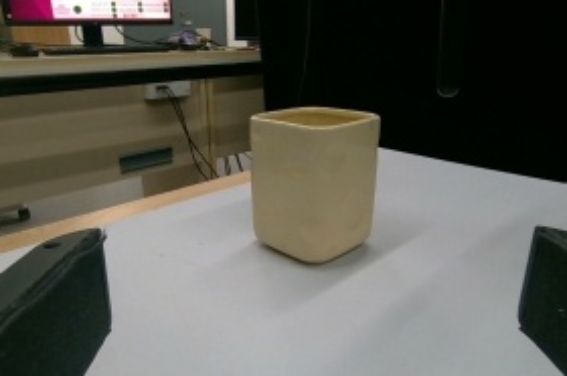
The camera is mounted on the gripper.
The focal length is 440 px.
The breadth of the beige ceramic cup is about 10 centimeters.
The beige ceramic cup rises 11 centimeters from the work surface.
